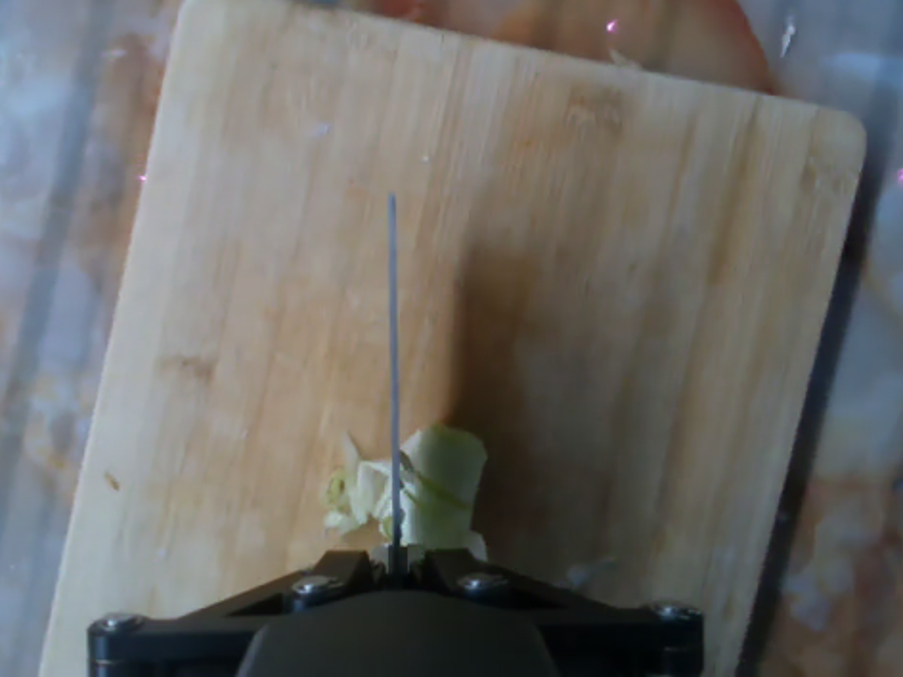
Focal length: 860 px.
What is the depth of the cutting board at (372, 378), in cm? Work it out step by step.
Physical size: about 23.3 cm
Edges: (115, 327), (787, 462)
Apparent size = sqrt((787 - 115)^2 + (462 - 327)^2) = 685 px
Distance from the camera = focal length * physical size / apparent size = 860 * 23.3 / 685 = 29.3 cm
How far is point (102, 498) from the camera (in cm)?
30.4
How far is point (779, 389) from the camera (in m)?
0.29
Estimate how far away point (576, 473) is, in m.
0.29
